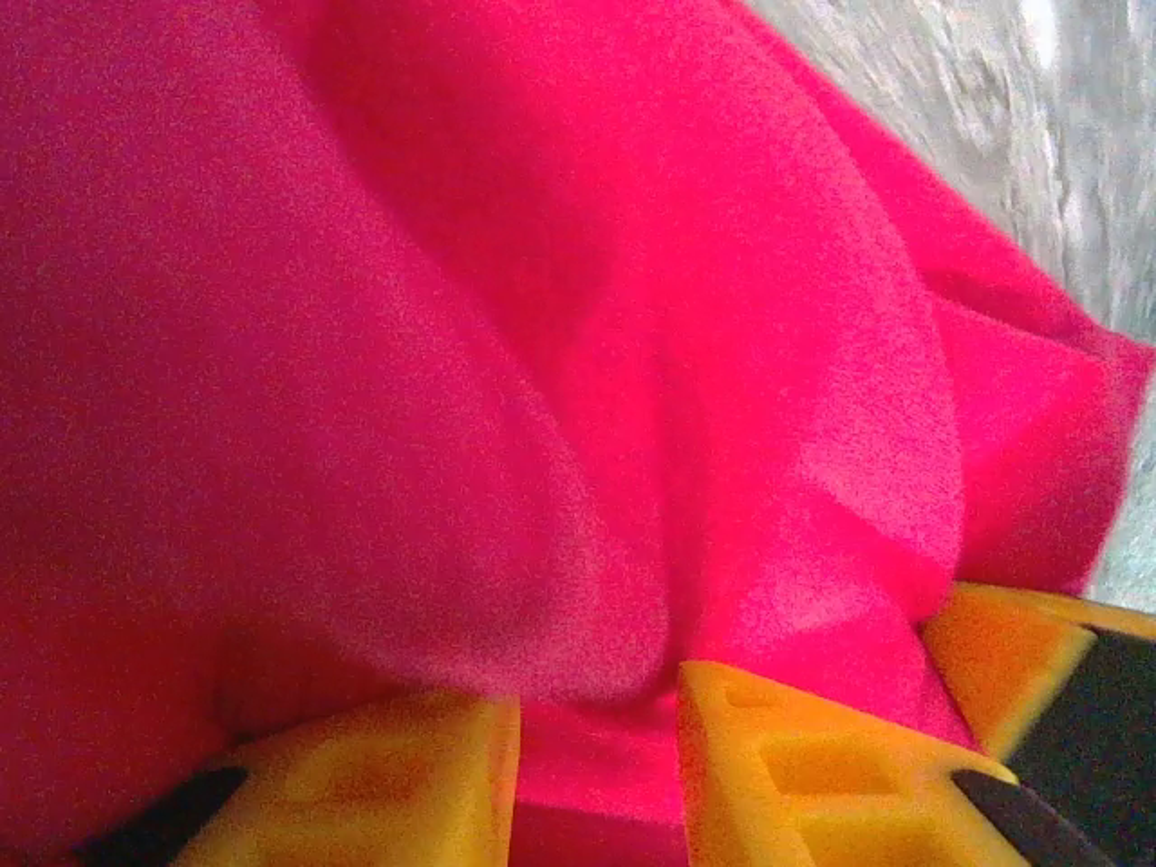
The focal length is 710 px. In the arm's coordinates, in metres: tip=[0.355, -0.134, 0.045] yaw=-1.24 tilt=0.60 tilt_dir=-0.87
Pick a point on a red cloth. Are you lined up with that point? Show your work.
Red cloth: at (479, 344)
Where the gripper would land, going straight down: (579, 685)
Error right in the picture ≈ -0.006 m
Error up in the picture ≈ 0.045 m
Picture right, in the arm's axes = (cos(yaw), sin(yaw)) = (cos(-1.24), sin(-1.24)) = (0.325, -0.946)
Picture up, in the arm's axes = (-sin(yaw), cos(yaw)) = (0.946, 0.325)
Move = error right × picture right + error up × picture up = -0.006 × (0.325, -0.946) + 0.045 × (0.946, 0.325) = (0.041, 0.020) m
New position = tip + move = (0.355, -0.134) + (0.041, 0.020) = (0.396, -0.114) m
Length of the move = √(0.041² + 0.020²) = 0.046 m
Lined up (within 0.02 m)? 0.046 ≥ 0.02, so no
